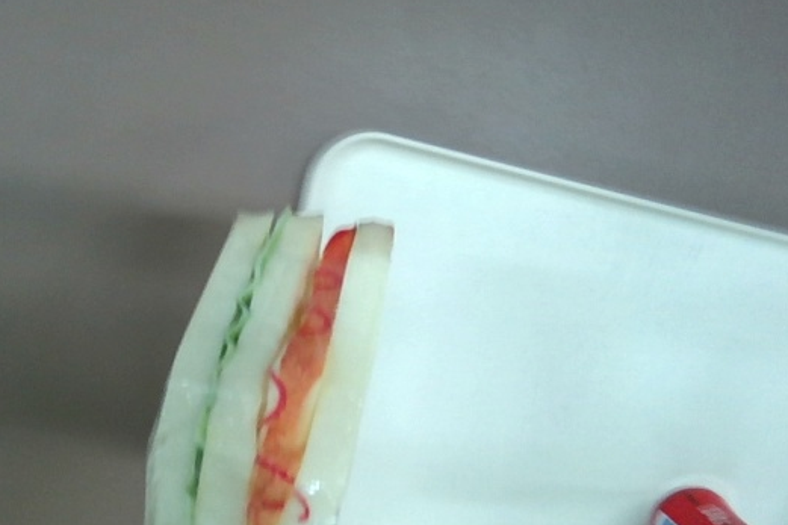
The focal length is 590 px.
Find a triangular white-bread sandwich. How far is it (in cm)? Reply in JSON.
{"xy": [253, 442], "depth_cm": 13.9}
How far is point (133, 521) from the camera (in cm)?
39.4
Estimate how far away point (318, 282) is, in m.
0.170
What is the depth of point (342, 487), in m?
0.142
